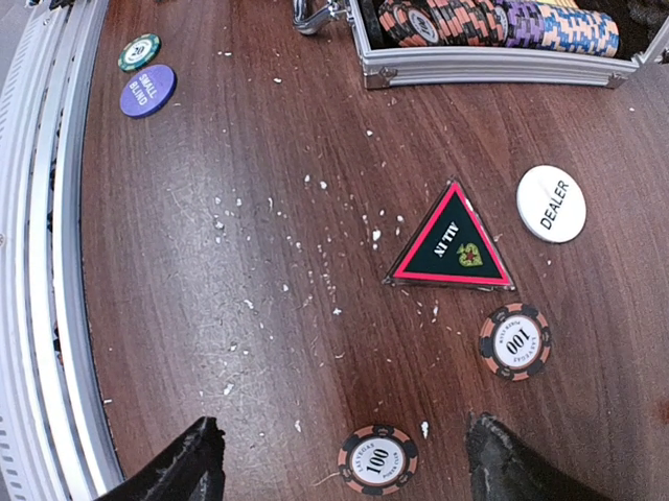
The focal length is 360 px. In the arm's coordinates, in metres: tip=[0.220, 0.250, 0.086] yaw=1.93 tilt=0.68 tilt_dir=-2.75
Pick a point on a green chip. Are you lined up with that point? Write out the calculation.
Green chip: at (138, 51)
Where the gripper would land if lowered vertically: (350, 398)
Gap right in the image ~ -0.164 m
Gap up in the image ~ 0.245 m
Image right, in the arm's axes = (cos(yaw), sin(yaw)) = (cos(1.93), sin(1.93)) = (-0.352, 0.936)
Image up, in the arm's axes = (-sin(yaw), cos(yaw)) = (-0.936, -0.352)
Move = gap right * image right + gap up * image up = -0.164 * (-0.352, 0.936) + 0.245 * (-0.936, -0.352) = (-0.172, -0.240) m
New position = tip + move = (0.220, 0.250) + (-0.172, -0.240) = (0.048, 0.010) m
Length of the move = sqrt((-0.172)**2 + (-0.240)**2) = 0.295 m
Lined up (within 0.02 m)? 0.295 >= 0.02, so no
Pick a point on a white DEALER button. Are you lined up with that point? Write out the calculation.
White DEALER button: at (551, 204)
Where the gripper would land if lowered vertically: (350, 398)
Gap right in the image ~ 0.120 m
Gap up in the image ~ 0.098 m
Image right, in the arm's axes = (cos(yaw), sin(yaw)) = (cos(1.93), sin(1.93)) = (-0.352, 0.936)
Image up, in the arm's axes = (-sin(yaw), cos(yaw)) = (-0.936, -0.352)
Move = gap right * image right + gap up * image up = 0.120 * (-0.352, 0.936) + 0.098 * (-0.936, -0.352) = (-0.134, 0.078) m
New position = tip + move = (0.220, 0.250) + (-0.134, 0.078) = (0.086, 0.328) m
Length of the move = sqrt((-0.134)**2 + 0.078**2) = 0.155 m
Lined up (within 0.02 m)? 0.155 >= 0.02, so no
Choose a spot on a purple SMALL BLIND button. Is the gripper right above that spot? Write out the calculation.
Purple SMALL BLIND button: at (147, 90)
Where the gripper would land if lowered vertically: (350, 398)
Gap right in the image ~ -0.139 m
Gap up in the image ~ 0.198 m
Image right, in the arm's axes = (cos(yaw), sin(yaw)) = (cos(1.93), sin(1.93)) = (-0.352, 0.936)
Image up, in the arm's axes = (-sin(yaw), cos(yaw)) = (-0.936, -0.352)
Move = gap right * image right + gap up * image up = -0.139 * (-0.352, 0.936) + 0.198 * (-0.936, -0.352) = (-0.136, -0.200) m
New position = tip + move = (0.220, 0.250) + (-0.136, -0.200) = (0.084, 0.050) m
Length of the move = sqrt((-0.136)**2 + (-0.200)**2) = 0.242 m
Lined up (within 0.02 m)? 0.242 >= 0.02, so no
